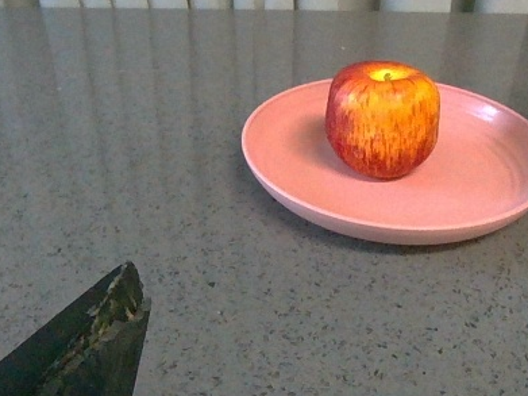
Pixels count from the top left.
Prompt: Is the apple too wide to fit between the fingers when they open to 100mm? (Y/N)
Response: N

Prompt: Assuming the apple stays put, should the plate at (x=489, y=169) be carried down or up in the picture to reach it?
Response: up

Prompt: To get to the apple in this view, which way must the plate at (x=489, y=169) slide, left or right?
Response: left

